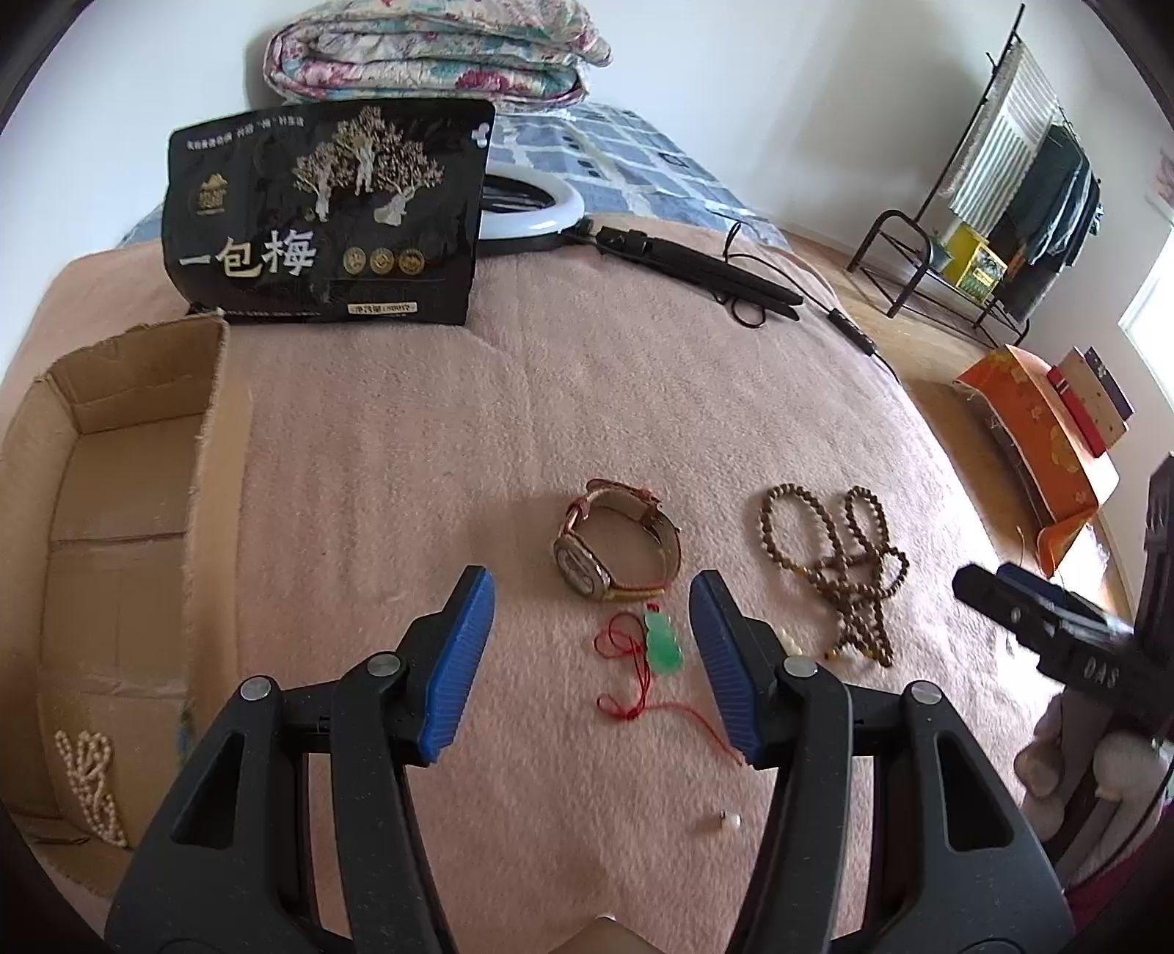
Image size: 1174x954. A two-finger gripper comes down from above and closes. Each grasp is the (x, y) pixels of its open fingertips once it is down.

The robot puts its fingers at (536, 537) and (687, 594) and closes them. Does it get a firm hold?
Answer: Yes

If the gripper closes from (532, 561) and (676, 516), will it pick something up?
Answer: Yes

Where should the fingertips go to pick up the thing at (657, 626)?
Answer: [[559, 608], [646, 486]]

